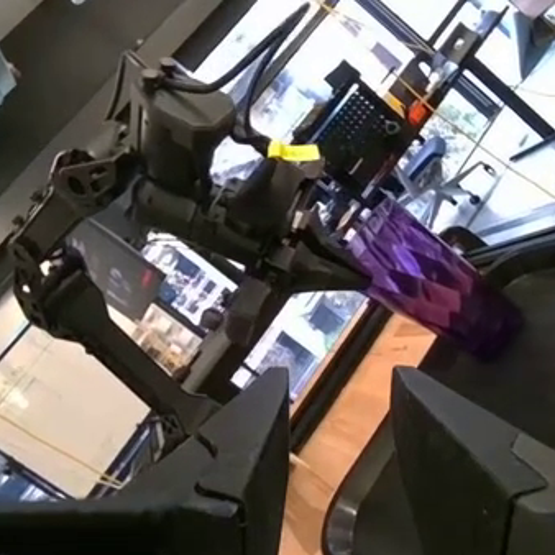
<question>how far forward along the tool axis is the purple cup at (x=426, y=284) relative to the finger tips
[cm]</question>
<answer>34.4 cm</answer>
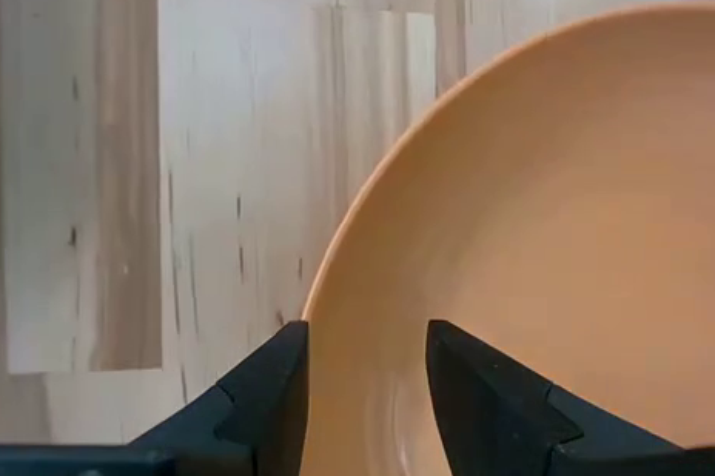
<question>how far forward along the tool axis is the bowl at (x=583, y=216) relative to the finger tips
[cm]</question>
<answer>6.8 cm</answer>
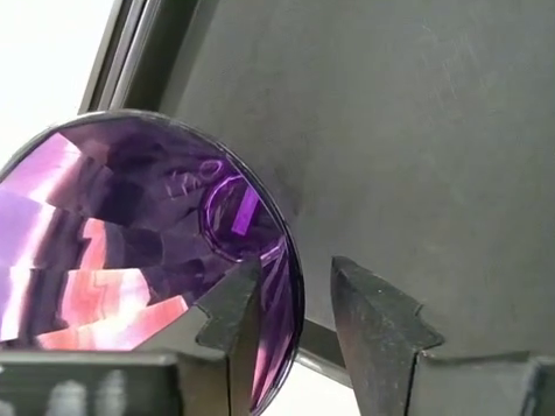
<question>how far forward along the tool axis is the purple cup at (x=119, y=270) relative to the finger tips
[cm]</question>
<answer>1.9 cm</answer>
